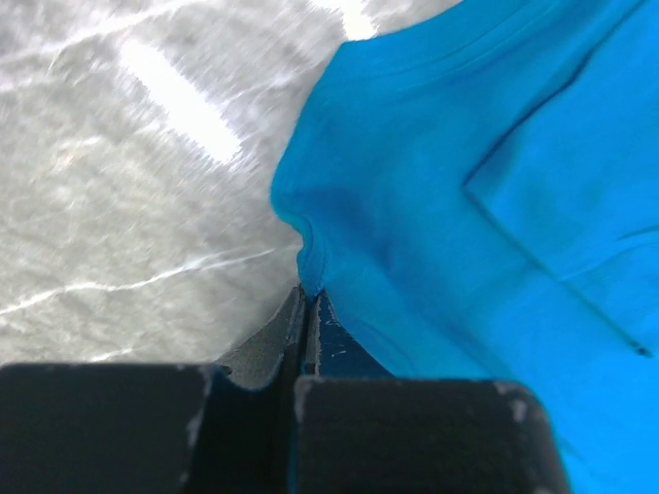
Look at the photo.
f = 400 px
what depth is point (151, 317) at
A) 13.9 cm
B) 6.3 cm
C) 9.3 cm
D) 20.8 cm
D) 20.8 cm
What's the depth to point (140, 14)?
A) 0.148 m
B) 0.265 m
A) 0.148 m
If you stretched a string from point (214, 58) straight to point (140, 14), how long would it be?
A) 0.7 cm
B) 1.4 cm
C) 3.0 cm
C) 3.0 cm
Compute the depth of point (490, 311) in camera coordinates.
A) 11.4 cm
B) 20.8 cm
B) 20.8 cm
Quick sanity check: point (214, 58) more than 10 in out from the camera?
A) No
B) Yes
A) No
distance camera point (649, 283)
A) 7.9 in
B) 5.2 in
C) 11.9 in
A) 7.9 in
